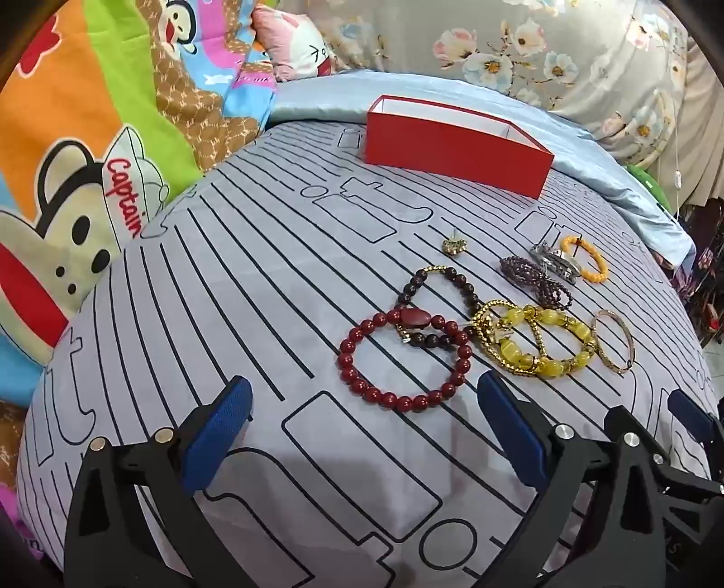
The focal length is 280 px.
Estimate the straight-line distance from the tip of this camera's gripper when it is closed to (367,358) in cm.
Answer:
1.0

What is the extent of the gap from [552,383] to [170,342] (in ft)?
0.74

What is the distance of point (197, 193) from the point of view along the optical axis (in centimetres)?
24.3

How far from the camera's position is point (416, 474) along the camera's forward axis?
101 millimetres

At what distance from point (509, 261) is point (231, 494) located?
0.739 feet

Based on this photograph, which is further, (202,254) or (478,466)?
(202,254)

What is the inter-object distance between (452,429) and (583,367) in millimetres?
109

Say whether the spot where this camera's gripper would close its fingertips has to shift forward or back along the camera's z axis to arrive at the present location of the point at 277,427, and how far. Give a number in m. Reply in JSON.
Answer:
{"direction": "back", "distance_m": 0.018}

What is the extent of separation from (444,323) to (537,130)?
0.74 metres

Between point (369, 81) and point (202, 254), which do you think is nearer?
point (202, 254)

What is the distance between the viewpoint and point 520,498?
0.289 ft

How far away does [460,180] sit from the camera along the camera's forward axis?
0.29 metres

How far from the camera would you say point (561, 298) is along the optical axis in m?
0.18

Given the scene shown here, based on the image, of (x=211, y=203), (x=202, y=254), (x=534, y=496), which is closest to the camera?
(x=534, y=496)

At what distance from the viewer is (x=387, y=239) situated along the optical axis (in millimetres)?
204

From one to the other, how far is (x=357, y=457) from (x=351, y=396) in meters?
0.03

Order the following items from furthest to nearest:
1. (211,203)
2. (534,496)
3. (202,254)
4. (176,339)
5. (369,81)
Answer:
1. (369,81)
2. (211,203)
3. (202,254)
4. (176,339)
5. (534,496)

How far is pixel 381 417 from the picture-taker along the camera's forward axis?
119 millimetres

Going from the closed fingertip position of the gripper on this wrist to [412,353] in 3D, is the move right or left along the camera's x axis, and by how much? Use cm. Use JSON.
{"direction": "right", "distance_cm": 2.6}

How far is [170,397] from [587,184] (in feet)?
2.24

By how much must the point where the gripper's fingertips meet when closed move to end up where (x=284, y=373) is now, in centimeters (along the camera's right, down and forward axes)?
(-3.8, 0.5, 0.0)

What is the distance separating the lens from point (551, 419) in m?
0.12

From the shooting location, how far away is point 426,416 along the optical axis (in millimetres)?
120

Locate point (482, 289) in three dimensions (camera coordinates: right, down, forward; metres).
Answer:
(0.081, -0.003, 0.177)

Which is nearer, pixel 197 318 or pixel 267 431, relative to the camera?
pixel 267 431

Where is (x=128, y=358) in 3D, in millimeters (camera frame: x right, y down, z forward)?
(-141, 39, 120)

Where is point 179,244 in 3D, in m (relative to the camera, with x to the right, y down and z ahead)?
(-0.147, -0.039, 0.188)
